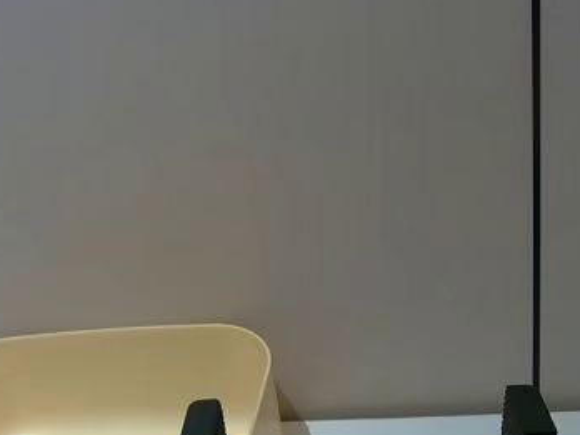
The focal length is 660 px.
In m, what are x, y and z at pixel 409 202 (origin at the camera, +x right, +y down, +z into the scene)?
(0.068, -0.008, 0.372)

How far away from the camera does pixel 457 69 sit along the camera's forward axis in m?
0.335

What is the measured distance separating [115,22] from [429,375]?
0.931 ft

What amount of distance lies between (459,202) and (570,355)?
13.4 cm

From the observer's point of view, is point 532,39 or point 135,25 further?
point 135,25

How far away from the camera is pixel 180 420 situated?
44.6 centimetres

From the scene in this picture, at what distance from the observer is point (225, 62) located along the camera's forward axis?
352 mm

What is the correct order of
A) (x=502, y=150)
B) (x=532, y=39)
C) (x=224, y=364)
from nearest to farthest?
(x=532, y=39), (x=502, y=150), (x=224, y=364)

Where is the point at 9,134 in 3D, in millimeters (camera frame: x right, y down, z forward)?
(-158, -46, 390)

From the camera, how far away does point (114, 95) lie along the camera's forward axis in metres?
0.370

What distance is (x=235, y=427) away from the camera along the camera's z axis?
1.407ft

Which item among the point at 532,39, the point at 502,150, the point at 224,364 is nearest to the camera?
the point at 532,39

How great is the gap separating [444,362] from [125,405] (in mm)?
220

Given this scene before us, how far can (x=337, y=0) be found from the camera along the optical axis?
1.081 ft

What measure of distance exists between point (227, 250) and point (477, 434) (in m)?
0.201

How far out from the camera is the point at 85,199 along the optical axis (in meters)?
0.404

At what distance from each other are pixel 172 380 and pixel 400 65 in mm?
252

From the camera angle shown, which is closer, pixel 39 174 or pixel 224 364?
pixel 39 174

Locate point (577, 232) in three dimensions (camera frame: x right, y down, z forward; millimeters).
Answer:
(165, 8, 364)

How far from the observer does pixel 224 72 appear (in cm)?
35.5

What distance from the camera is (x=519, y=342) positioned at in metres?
0.405

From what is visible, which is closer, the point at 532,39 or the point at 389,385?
the point at 532,39
